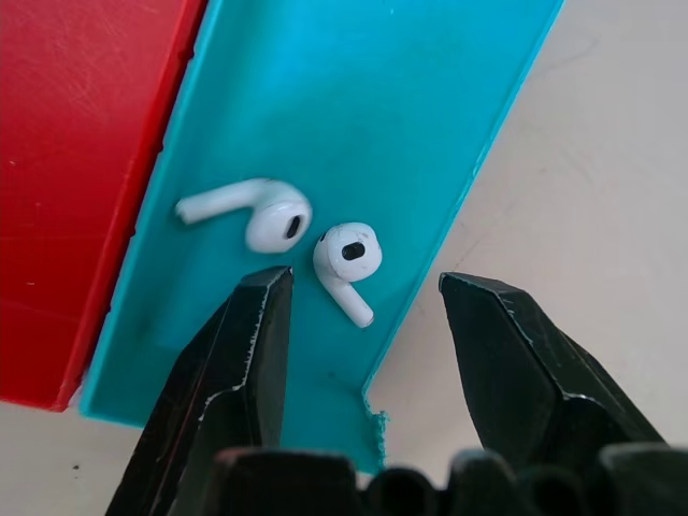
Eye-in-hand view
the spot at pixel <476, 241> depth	128 millimeters
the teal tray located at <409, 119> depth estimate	112 millimeters
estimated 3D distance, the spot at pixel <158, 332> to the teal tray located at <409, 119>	85 millimeters
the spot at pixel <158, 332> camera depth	106 millimeters
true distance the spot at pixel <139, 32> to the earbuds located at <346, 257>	68 millimeters
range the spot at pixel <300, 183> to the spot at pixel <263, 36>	36 millimeters
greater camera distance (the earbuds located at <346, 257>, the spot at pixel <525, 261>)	the spot at pixel <525, 261>
